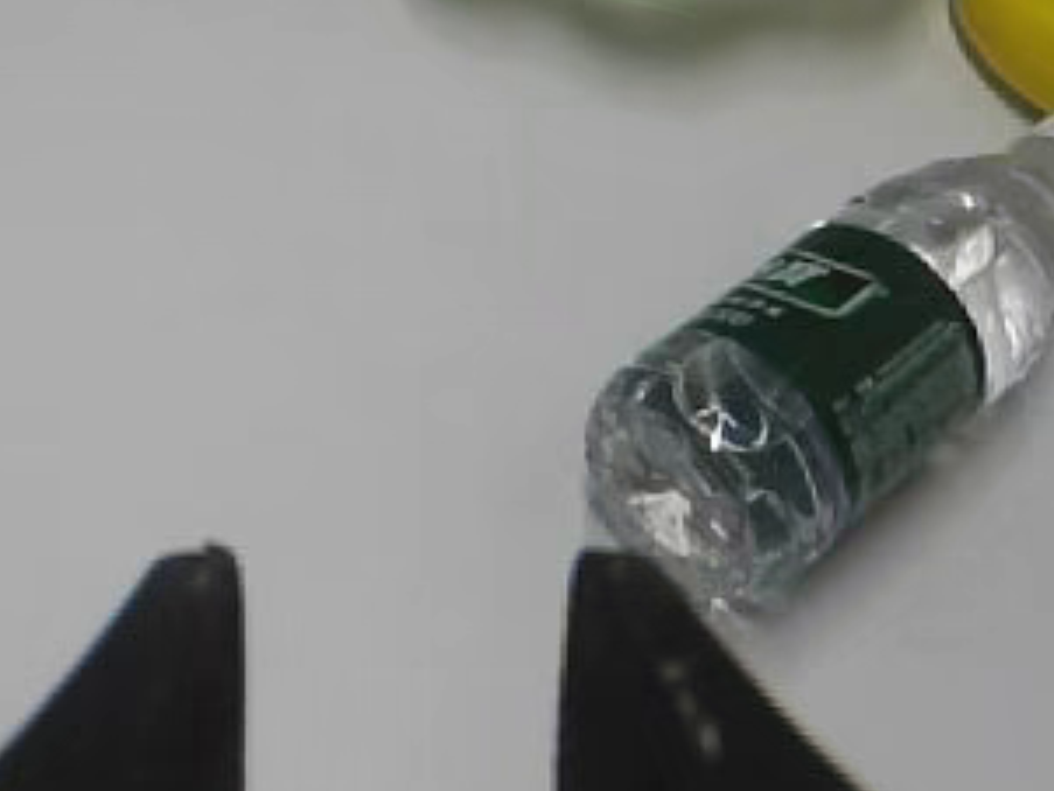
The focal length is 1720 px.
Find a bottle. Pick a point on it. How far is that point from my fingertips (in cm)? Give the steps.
Where the fingertips would meet: at (393, 664), depth ≈ 12.0 cm
Bottle: at (849, 358), depth ≈ 37.8 cm
Forward = object depth - fingertip depth = 37.8 - 12.0 = 25.8 cm
Right of the fingertips ≈ 10.5 cm
Down from the fingertips ≈ 0.1 cm
Total distance = √(forward² + right² + down²) = √(25.8² + 10.5² + 0.1²) = 27.9 cm
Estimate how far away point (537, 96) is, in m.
0.515
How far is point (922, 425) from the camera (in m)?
0.391
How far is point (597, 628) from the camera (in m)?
0.105
